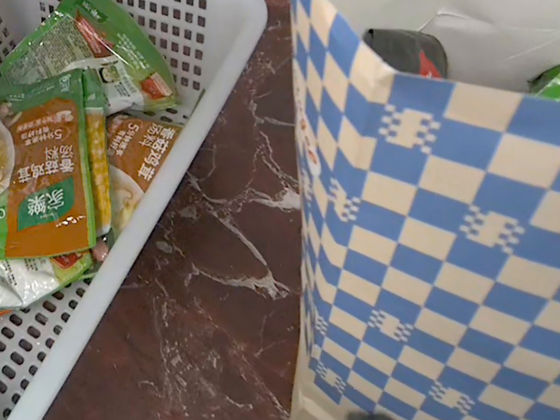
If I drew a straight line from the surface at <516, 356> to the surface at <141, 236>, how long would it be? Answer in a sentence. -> They're about 169 mm apart.
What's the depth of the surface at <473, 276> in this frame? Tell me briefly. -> 191 mm from the camera.
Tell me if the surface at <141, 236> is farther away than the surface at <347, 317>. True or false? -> True.
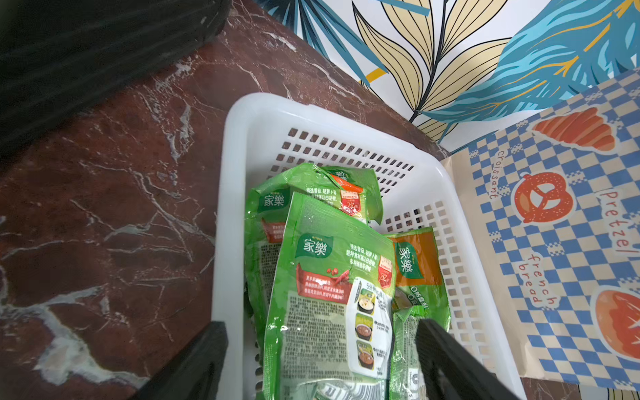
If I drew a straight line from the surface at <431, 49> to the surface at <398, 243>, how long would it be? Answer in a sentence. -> They're about 362 mm apart.
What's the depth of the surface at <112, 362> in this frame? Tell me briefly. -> 151 mm from the camera.
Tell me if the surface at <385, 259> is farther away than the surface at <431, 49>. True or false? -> False.
